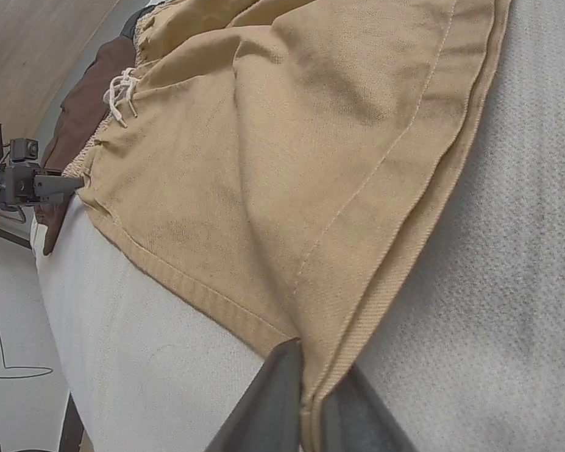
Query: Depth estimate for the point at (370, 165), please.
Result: 103 millimetres
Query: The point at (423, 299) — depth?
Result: 86 millimetres
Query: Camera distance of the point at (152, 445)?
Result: 151 millimetres
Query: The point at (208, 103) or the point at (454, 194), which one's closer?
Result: the point at (454, 194)
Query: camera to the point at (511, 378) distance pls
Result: 64 millimetres
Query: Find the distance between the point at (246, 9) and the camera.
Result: 234 millimetres
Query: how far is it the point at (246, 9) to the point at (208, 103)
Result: 103 millimetres
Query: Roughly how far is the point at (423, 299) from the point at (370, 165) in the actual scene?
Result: 47 millimetres
